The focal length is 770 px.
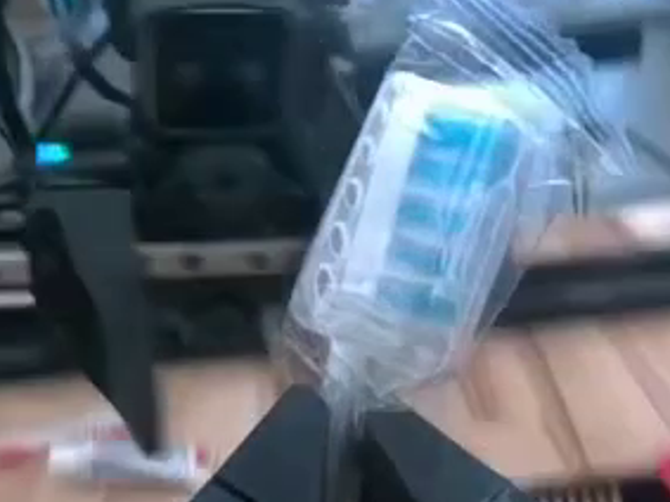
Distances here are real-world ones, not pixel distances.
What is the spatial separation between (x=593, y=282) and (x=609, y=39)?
409mm

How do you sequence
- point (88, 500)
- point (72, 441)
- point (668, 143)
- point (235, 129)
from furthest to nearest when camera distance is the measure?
point (668, 143) > point (72, 441) > point (88, 500) > point (235, 129)

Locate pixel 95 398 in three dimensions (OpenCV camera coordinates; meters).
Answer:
(-0.172, 0.106, 0.535)

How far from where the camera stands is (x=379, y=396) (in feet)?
0.331

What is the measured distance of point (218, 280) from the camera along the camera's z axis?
0.788ft

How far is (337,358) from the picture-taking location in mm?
106

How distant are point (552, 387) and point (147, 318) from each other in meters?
0.389

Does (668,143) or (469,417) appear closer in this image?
(469,417)

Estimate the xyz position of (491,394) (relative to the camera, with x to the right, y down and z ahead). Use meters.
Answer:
(0.102, 0.095, 0.515)

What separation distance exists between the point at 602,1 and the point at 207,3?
837 millimetres

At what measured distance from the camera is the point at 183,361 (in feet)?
1.878

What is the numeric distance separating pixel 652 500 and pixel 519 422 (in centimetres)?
12.7

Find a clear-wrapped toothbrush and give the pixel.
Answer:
(429, 209)

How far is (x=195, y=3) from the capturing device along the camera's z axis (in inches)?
8.34

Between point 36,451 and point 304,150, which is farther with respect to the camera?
point 36,451

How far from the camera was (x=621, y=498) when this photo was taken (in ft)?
1.222

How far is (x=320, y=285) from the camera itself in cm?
10.8

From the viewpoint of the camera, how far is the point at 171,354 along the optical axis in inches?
22.40
